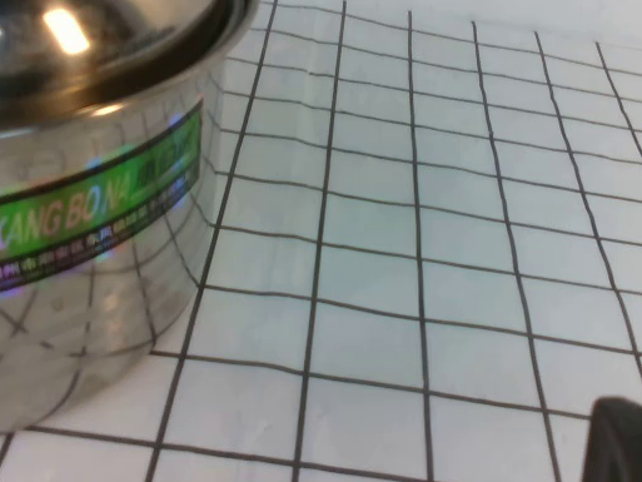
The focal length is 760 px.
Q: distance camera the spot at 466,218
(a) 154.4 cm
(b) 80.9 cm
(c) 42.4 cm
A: (c) 42.4 cm
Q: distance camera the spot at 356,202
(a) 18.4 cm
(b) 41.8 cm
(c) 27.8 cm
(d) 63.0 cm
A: (b) 41.8 cm
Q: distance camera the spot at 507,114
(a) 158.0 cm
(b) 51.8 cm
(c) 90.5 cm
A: (b) 51.8 cm
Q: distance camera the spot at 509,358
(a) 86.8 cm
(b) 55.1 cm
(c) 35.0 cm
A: (c) 35.0 cm
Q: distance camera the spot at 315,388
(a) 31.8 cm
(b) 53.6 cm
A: (a) 31.8 cm
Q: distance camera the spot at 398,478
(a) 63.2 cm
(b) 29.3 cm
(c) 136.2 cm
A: (b) 29.3 cm
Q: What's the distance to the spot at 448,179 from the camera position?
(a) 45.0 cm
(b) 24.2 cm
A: (a) 45.0 cm
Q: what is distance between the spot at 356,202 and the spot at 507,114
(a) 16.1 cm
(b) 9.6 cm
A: (a) 16.1 cm
